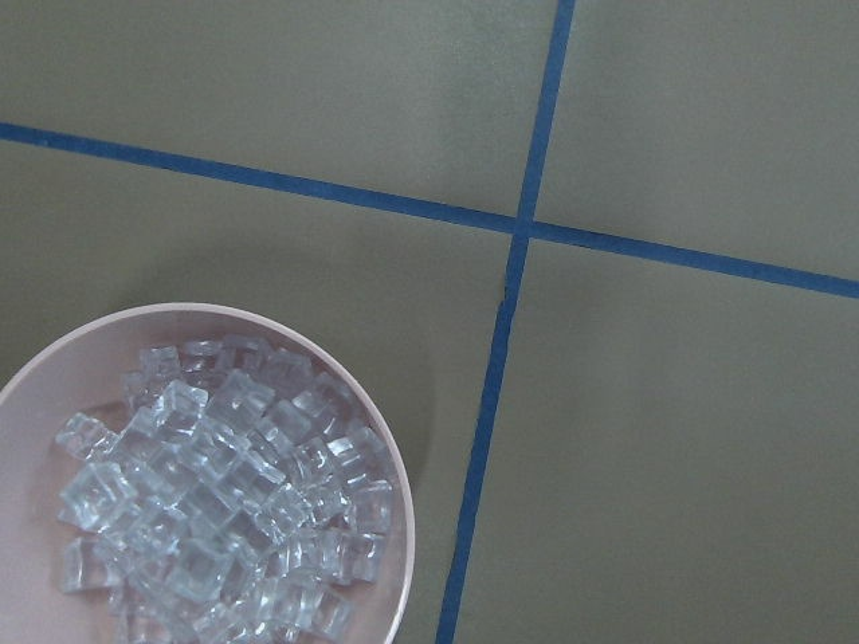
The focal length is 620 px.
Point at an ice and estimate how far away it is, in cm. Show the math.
Position in the image: (85, 570)
Opposite edges: (85, 537), (92, 588)
Apparent size = sqrt((92 - 85)^2 + (588 - 537)^2) = 51 px
Actual size: about 2.5 cm
Depth = focal length * actual size / apparent size = 620 * 2.5 / 51 = 30.4 cm
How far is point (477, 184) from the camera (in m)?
0.365
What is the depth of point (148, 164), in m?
0.369
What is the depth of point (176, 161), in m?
0.368
